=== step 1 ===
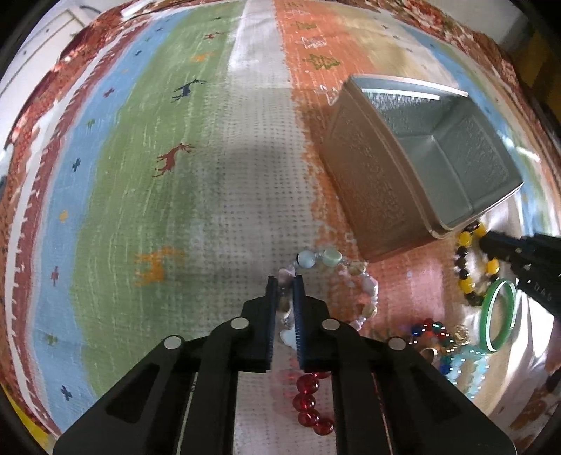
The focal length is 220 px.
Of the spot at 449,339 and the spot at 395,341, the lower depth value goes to the spot at 395,341.
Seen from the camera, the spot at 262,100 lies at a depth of 16.2cm.
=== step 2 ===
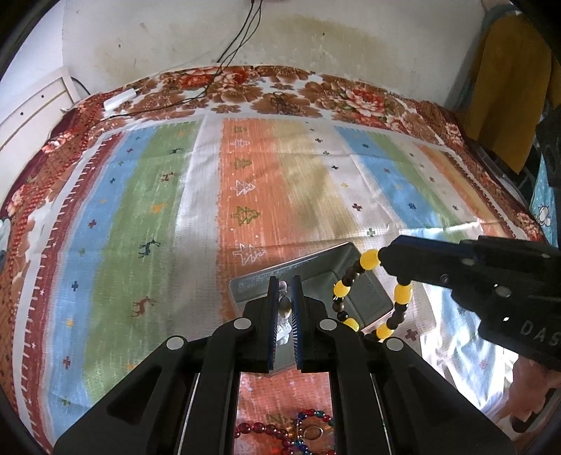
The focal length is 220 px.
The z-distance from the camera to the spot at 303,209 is 34.3cm.
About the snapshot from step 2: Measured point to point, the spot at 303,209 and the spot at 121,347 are 32.7cm apart.
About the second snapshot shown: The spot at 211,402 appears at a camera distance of 4.1cm.
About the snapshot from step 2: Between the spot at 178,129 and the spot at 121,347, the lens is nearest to the spot at 121,347.
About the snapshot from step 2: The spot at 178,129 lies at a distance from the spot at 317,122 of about 39.1cm.
